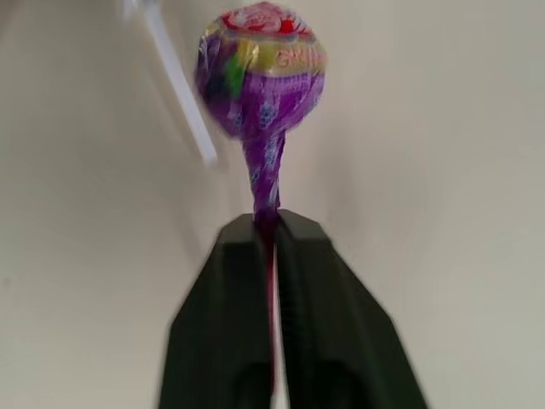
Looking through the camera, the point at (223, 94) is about 9.0cm away.
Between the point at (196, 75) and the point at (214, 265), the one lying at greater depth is the point at (196, 75).
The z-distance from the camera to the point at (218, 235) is 8.8cm.
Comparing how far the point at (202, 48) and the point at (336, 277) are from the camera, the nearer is the point at (336, 277).
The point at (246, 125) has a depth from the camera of 9.2cm.
